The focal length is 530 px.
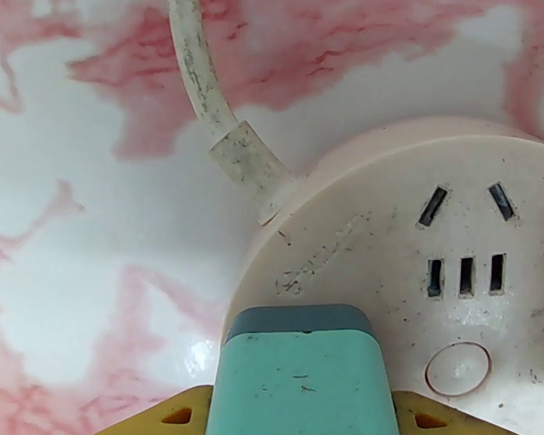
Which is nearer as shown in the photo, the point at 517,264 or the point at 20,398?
the point at 517,264

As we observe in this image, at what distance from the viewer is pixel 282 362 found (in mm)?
79

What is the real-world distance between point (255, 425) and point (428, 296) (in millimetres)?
48

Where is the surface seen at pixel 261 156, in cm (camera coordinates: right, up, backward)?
(-0.2, 1.3, -11.8)

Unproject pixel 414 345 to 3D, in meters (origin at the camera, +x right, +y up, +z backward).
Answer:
(0.028, -0.026, -0.102)

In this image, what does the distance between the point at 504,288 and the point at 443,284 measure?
0.013 metres

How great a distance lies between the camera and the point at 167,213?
0.136 meters

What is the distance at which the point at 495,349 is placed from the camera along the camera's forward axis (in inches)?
3.98

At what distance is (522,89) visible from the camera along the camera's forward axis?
0.375 feet

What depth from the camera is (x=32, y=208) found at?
0.142 metres

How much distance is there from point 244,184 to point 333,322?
0.042 meters

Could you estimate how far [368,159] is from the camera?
9.4cm

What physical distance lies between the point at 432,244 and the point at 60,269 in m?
0.105

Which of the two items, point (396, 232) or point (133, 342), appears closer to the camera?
point (396, 232)

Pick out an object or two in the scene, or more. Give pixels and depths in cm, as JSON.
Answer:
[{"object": "teal plug", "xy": [299, 415], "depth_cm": 6.7}, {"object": "round pale-pink socket", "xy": [523, 237], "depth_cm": 9.4}]

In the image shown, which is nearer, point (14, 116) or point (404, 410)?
point (404, 410)

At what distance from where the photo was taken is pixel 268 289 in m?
0.101

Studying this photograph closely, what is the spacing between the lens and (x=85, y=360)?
0.505ft
